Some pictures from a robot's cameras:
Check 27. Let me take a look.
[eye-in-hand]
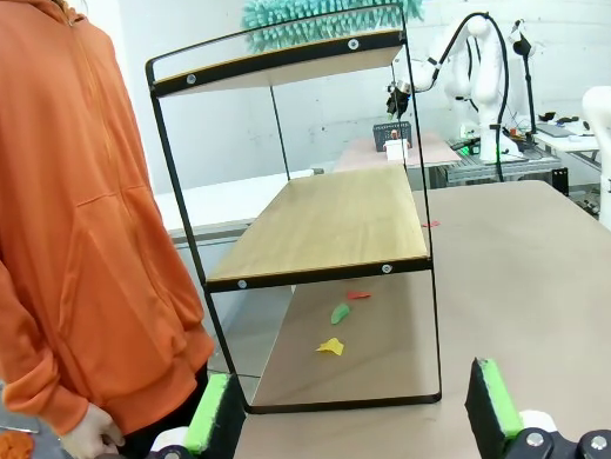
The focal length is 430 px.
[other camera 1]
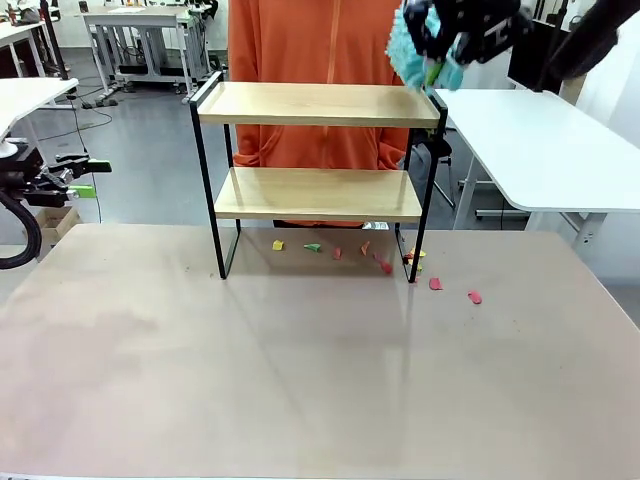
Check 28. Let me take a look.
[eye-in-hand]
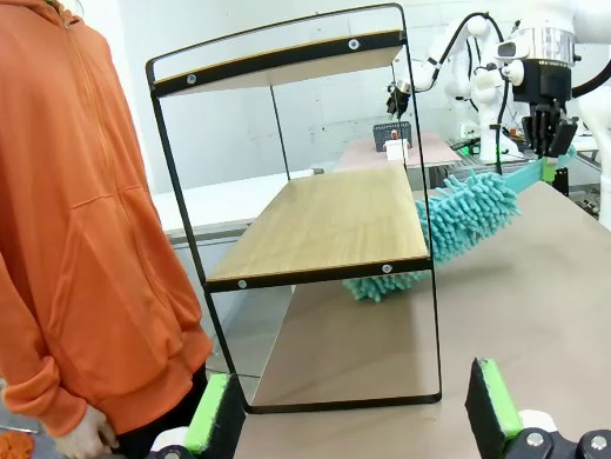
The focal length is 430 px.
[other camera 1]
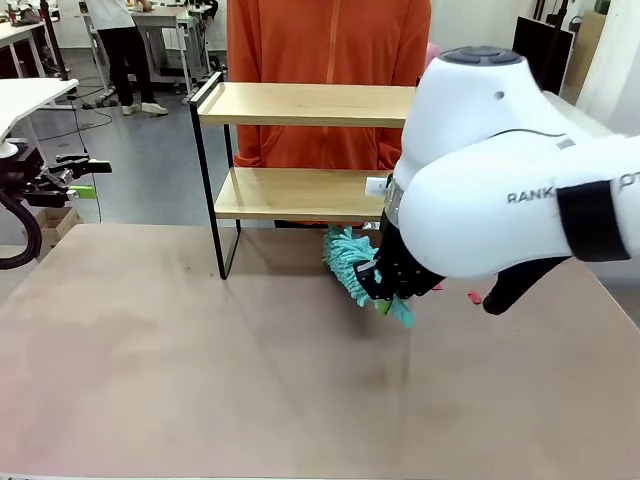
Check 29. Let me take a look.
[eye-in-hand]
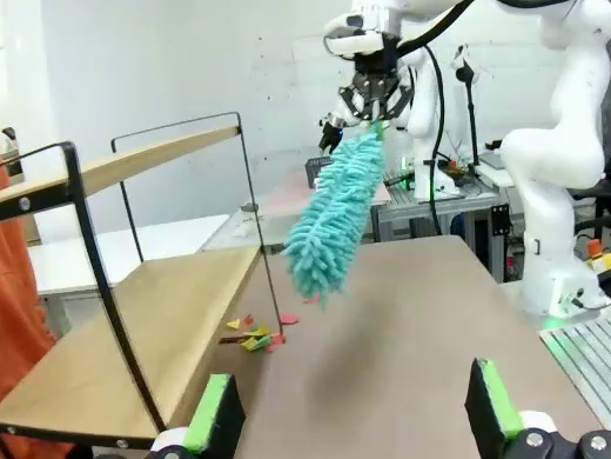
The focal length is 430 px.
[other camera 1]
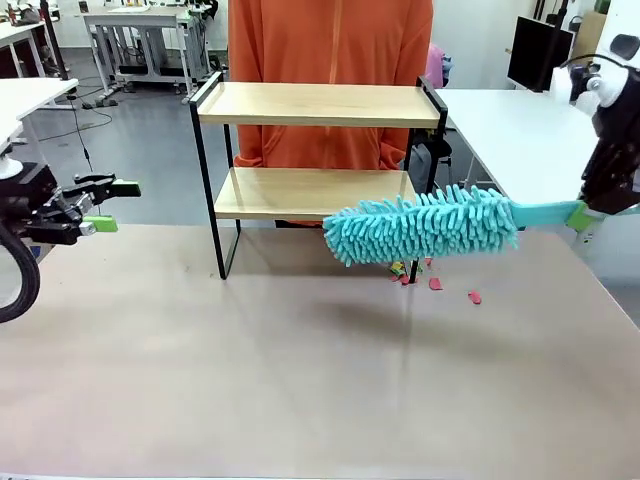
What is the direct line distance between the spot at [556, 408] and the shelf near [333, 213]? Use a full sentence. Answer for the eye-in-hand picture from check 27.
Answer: The distance of the spot at [556, 408] from the shelf near [333, 213] is about 33 centimeters.
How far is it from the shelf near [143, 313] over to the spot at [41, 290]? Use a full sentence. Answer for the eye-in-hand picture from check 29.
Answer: The straight-line distance between the shelf near [143, 313] and the spot at [41, 290] is 91 centimeters.
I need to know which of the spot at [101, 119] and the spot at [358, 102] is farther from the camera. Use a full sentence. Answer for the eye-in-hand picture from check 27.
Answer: Depth comparison of the spot at [101, 119] and the spot at [358, 102]: the farther is the spot at [358, 102].
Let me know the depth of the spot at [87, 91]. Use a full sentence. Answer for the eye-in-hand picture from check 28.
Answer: The z-distance from the camera to the spot at [87, 91] is 56 centimeters.
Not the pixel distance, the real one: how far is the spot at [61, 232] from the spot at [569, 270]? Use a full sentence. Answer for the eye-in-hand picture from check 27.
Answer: The estimated distance from the spot at [569, 270] to the spot at [61, 232] is 72 centimeters.
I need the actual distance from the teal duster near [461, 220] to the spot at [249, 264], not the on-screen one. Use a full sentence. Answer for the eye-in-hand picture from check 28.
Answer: A straight line from the teal duster near [461, 220] to the spot at [249, 264] would be 33 centimeters long.
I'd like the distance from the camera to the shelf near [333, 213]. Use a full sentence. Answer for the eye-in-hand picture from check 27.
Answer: Measured from the camera, the shelf near [333, 213] is 50 centimeters away.
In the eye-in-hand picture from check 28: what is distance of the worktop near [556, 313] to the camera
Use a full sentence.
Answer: Along the camera's viewing axis, the worktop near [556, 313] is 48 centimeters out.
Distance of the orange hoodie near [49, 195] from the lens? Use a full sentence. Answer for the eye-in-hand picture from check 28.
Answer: The depth of the orange hoodie near [49, 195] is 48 centimeters.
